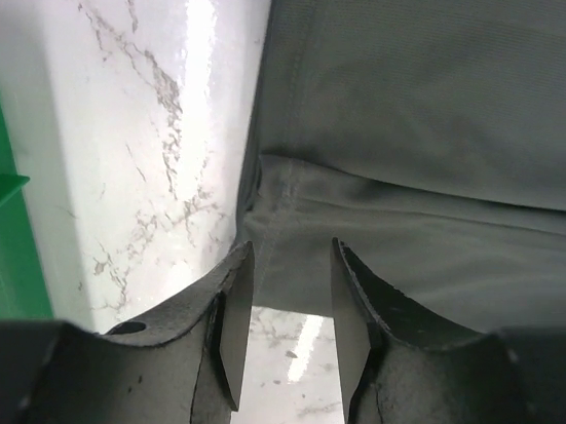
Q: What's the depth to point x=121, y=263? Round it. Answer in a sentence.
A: In camera coordinates, point x=121, y=263 has a depth of 24 cm.
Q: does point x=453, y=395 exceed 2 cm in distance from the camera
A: yes
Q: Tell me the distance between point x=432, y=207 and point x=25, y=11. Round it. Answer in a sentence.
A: The straight-line distance between point x=432, y=207 and point x=25, y=11 is 22 cm.
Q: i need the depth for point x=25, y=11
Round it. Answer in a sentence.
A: Point x=25, y=11 sits 17 cm from the camera.
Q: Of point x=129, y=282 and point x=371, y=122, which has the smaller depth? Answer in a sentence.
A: Comparing point x=129, y=282 and point x=371, y=122, the smaller distance from the camera belongs to point x=371, y=122.
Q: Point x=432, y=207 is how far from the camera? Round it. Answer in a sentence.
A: The picture puts point x=432, y=207 at a depth of 22 cm.
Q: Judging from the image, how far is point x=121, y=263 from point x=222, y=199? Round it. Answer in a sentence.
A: Point x=121, y=263 and point x=222, y=199 sit about 8 cm from each other.
